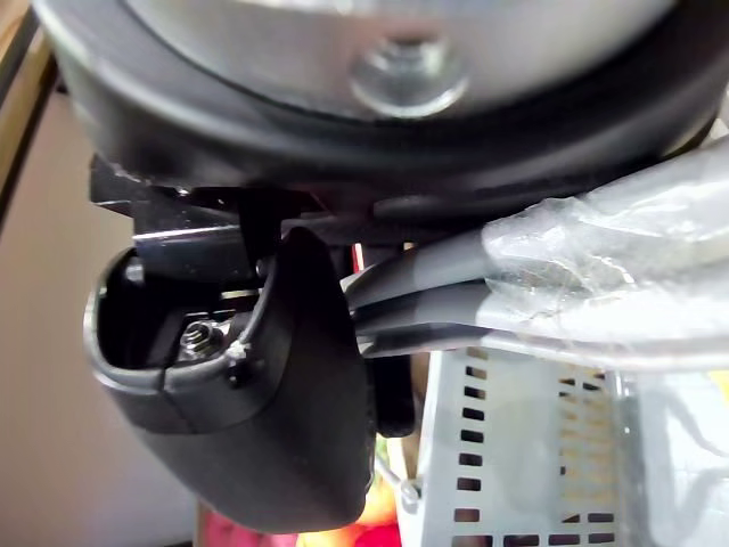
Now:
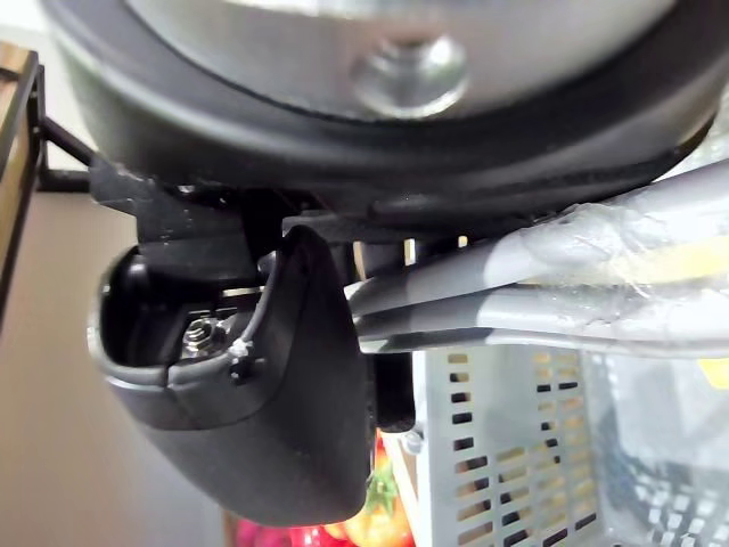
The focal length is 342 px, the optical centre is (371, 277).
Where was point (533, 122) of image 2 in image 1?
on the gripper
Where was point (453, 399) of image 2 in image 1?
[464, 392]
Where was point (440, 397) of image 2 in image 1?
[451, 388]
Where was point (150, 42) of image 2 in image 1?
moved
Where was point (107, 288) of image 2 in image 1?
on the gripper
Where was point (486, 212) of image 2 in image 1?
on the gripper
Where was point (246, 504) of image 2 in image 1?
on the gripper
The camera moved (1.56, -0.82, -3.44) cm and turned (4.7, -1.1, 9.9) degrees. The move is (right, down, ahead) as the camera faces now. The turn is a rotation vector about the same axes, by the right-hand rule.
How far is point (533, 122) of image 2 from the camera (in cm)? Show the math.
Match in image 1: it moves with the camera, so can't triangulate
Estimated depth ≈ 4.9 cm
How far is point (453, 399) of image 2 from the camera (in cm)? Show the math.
Match in image 1: (464, 392)
Lens distortion: small
Corrected for the turn = (464, 392) rotated by (-4.7, 1.1, -9.9) degrees = (496, 406)
Parallax in x = 496 − 453 = 43 px
Pixels from centre = 496 − 371 = 125 px
Depth = (focal length × move right − pixels from centre × move ahead) / parallax = (342 × 1.56 − 125 × (-3.44)) / 43 = (533.52 − (-430)) / 43 = 963.52 / 43 = 22.4 cm
